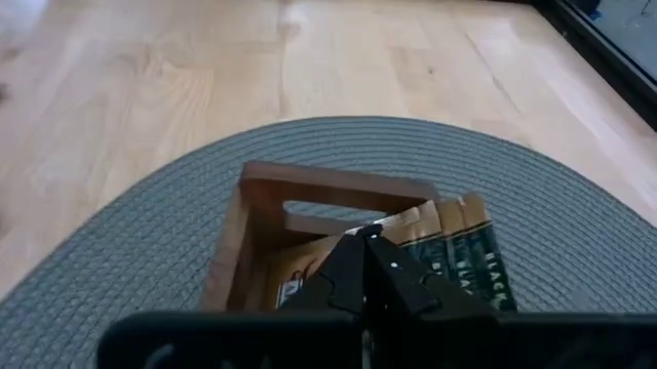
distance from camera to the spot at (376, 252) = 8.7 cm
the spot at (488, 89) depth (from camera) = 27.3 cm
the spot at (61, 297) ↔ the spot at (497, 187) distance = 23.4 cm
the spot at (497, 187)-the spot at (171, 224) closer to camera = the spot at (171, 224)
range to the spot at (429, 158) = 21.6 cm
